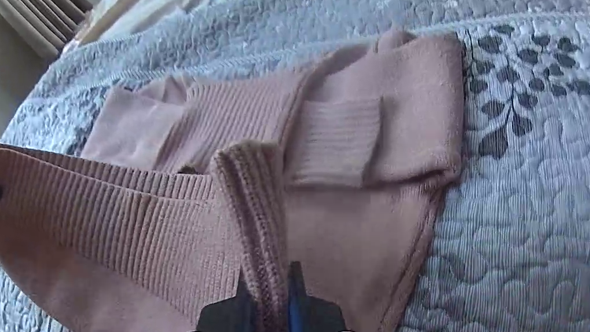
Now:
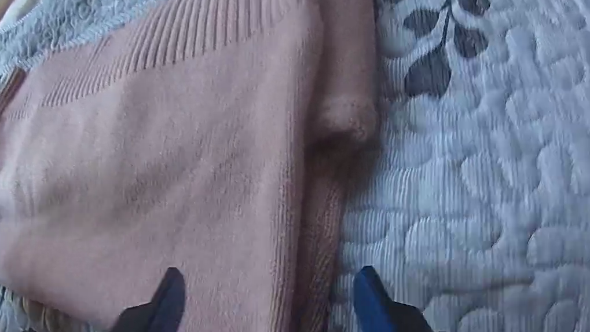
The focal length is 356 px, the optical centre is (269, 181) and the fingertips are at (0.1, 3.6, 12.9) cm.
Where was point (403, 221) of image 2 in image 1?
[472, 227]
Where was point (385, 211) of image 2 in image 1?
[462, 221]
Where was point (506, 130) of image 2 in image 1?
[537, 181]
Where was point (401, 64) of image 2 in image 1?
[477, 135]
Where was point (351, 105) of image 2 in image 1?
[448, 153]
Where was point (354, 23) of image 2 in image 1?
[450, 102]
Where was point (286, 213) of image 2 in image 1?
[399, 213]
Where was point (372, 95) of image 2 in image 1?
[459, 151]
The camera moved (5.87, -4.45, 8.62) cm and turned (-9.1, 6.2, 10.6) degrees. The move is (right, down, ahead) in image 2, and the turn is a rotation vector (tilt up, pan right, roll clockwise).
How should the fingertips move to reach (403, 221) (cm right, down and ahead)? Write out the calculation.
Same point in image 1: (472, 227)
Lens distortion: large, but it has little effect on this depth
Corrected for the turn = (472, 227) rotated by (9.1, -6.2, -10.6) degrees = (423, 137)
Disparity in y = 137 - 221 = -84 px
Pixels from centre = 137 - 181 = -44 px
Depth = (focal length * move down - pixels from centre * move ahead) / disparity = (356 * (-4.45) - (-44) * 8.62) / (-84) = (-1584.2 - (-379.28)) / (-84) = -1204.92 / (-84) = 14.3 cm
Right of the camera ~ 5.7 cm
Down from the camera ~ 1.7 cm
From the fingertips = (right, down, depth) - fingertips = (5.7, 1.7, 14.3) - (0.1, 3.6, 12.9) = (5.6, -1.9, 1.4) cm
Between the fingers? no
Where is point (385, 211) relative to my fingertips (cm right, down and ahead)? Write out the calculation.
Same point in image 1: (462, 221)
Lens distortion: large, but it has little effect on this depth
Corrected for the turn = (462, 221) rotated by (9.1, -6.2, -10.6) degrees = (414, 133)
Disparity in y = 133 - 211 = -78 px
Pixels from centre = 133 - 181 = -48 px
Depth = (focal length * move down - pixels from centre * move ahead) / disparity = (356 * (-4.45) - (-48) * 8.62) / (-78) = (-1584.2 - (-413.76)) / (-78) = -1170.44 / (-78) = 15.0 cm
Right of the camera ~ 5.1 cm
Down from the camera ~ 1.3 cm
From the fingertips = (right, down, depth) - fingertips = (5.1, 1.3, 15.0) - (0.1, 3.6, 12.9) = (5.0, -2.3, 2.1) cm
Between the fingers? no
